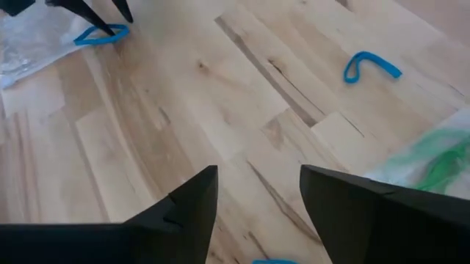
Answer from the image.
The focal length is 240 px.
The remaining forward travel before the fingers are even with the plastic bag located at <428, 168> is 8.1 centimeters.
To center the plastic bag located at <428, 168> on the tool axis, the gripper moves 15.2 centimeters right and 4.2 centimeters down.
